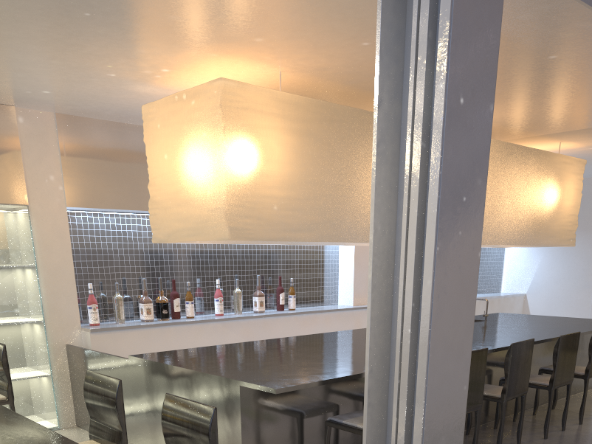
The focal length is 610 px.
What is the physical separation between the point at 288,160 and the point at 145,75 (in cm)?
51

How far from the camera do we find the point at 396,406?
120cm

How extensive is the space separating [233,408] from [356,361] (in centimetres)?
50

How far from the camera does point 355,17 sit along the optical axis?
1.71 m

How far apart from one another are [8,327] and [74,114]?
34.1 inches

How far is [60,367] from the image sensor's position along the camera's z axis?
8.39 feet

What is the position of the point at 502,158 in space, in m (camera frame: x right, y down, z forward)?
(0.89, -0.25, 2.94)

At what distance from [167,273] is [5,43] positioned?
1.39 m

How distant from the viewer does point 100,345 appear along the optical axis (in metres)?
2.60

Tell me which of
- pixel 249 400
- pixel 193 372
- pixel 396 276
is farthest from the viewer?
pixel 193 372

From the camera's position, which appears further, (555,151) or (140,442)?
(555,151)

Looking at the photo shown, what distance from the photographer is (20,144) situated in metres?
2.58

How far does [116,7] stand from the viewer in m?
1.65

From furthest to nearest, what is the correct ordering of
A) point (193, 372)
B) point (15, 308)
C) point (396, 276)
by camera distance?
point (15, 308) → point (193, 372) → point (396, 276)

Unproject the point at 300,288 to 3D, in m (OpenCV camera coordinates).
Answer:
(0.02, 0.37, 3.67)

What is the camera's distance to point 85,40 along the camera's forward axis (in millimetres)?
1863

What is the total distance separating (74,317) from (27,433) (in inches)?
52.5

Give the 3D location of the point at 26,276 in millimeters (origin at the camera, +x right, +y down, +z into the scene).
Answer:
(-1060, 202, 2510)

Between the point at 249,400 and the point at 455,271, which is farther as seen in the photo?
the point at 249,400

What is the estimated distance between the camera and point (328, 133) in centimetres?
222

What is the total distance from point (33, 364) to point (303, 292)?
1.66 metres

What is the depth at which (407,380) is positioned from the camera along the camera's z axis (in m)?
1.18

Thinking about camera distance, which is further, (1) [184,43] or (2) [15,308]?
(2) [15,308]
